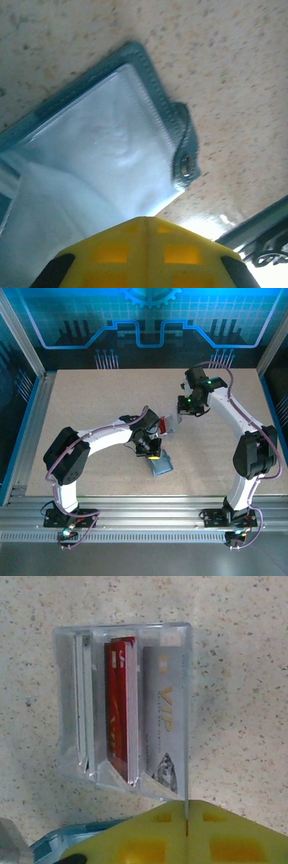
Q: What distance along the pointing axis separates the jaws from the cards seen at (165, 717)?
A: 4.2 inches
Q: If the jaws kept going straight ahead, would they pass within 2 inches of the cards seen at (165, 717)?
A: yes
